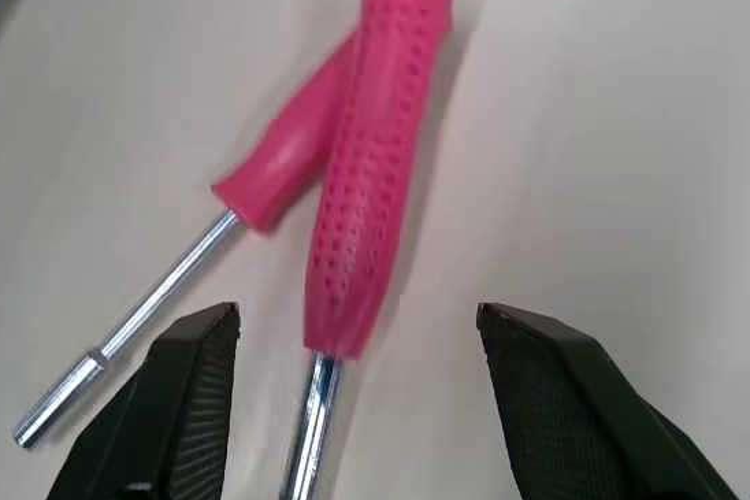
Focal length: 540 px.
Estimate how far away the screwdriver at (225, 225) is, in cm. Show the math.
Physical span ≈ 13.7 cm
Edge pixels: (26, 447), (346, 91)
Span in pixels = √((346 − 26)² + (447 − 91)²) = 479 px
Distance = focal length × physical span / span in pixels = 540 × 13.7 / 479 = 15.4 cm
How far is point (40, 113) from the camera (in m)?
0.180
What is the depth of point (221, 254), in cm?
16.4
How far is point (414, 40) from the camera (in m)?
0.138
